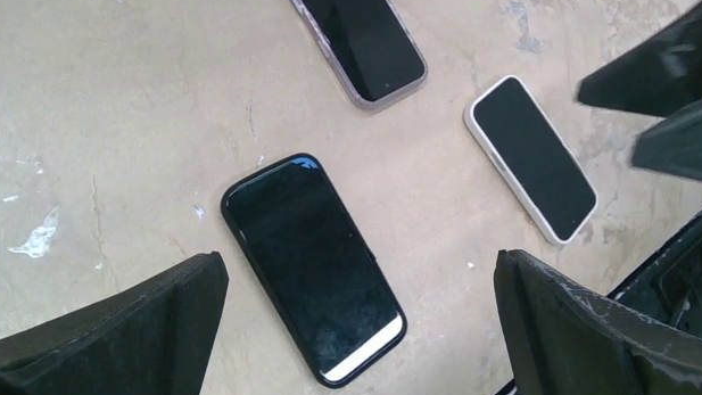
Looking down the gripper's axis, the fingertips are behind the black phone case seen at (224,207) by 11.7 cm.
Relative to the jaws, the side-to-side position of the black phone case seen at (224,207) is 9.7 cm to the left.
